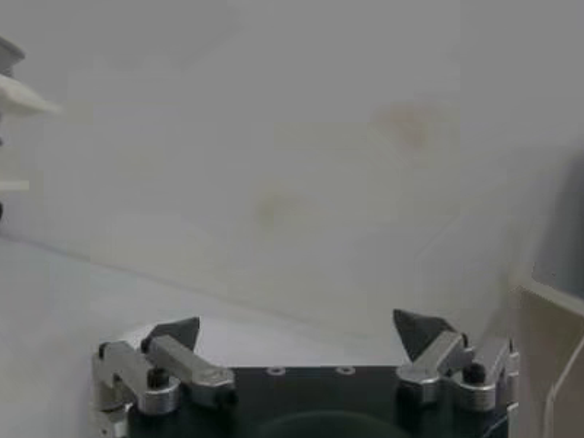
Which lies at the greater depth: point (246,393) or point (182,63)? Reply in plain English.
Answer: In terms of distance to the camera, between point (246,393) and point (182,63) the larger belongs to point (182,63).
Report the depth value at point (153,152). Reply in plain English.
Answer: Point (153,152) appears at a camera distance of 65.8 cm.
Tell me how much more distant point (203,105) is than point (217,384). Reply in plain English.
Answer: The additional distance from the camera to point (203,105), beyond point (217,384), is 51.8 cm.
Say the depth of point (325,200). Reply in plain English.
Answer: Point (325,200) appears at a camera distance of 70.9 cm.
